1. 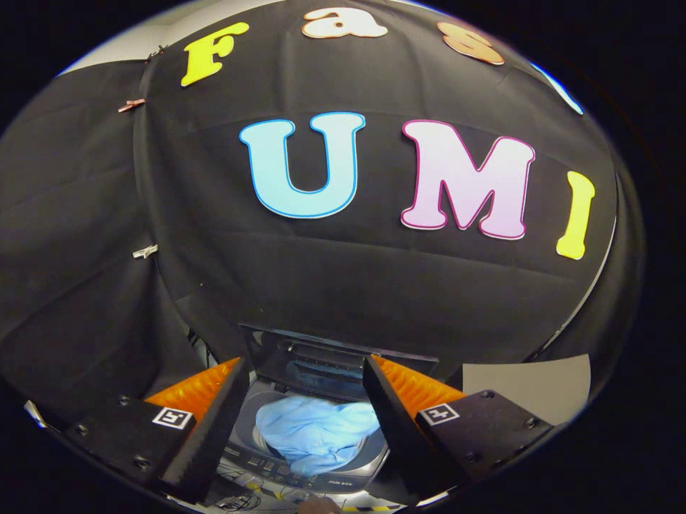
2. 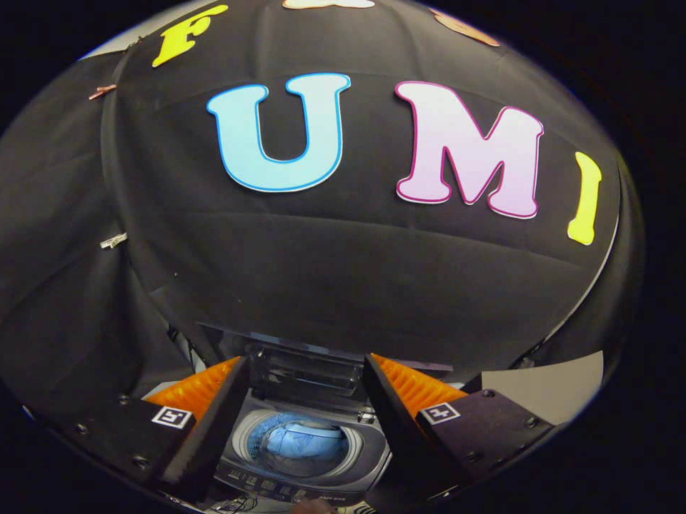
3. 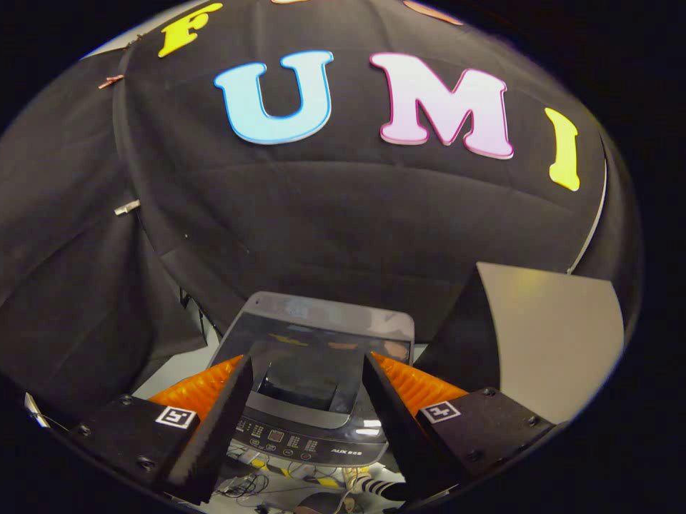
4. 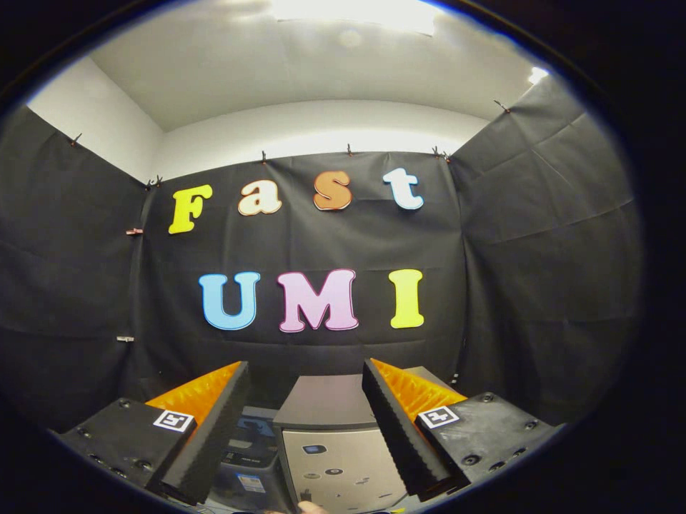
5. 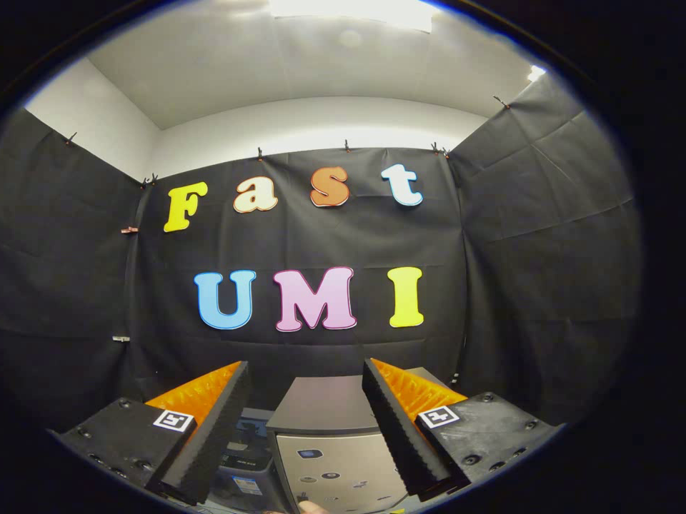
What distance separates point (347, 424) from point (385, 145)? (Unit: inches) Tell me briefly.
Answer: The estimated distance from point (385, 145) to point (347, 424) is 63 inches.
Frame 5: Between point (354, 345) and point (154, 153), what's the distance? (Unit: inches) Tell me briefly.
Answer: The straight-line distance between point (354, 345) and point (154, 153) is 94 inches.
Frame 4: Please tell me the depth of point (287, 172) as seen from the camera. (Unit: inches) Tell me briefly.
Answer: Along the camera's viewing axis, point (287, 172) is 46 inches out.
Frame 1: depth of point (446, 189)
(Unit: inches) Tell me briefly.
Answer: The scene depth at point (446, 189) is 20 inches.
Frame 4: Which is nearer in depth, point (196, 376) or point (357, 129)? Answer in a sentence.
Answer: Of point (196, 376) and point (357, 129), the one in front from the camera's view is point (196, 376).
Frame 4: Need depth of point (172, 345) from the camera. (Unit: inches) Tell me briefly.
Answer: The distance from the camera to point (172, 345) is 35 inches.
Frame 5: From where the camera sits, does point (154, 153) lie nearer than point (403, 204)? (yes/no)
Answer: No.
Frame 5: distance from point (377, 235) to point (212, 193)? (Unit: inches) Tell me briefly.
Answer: Point (377, 235) and point (212, 193) are 36 inches apart.
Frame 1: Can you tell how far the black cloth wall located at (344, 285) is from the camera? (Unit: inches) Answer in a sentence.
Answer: Seen from the camera, the black cloth wall located at (344, 285) lies at a depth of 27 inches.
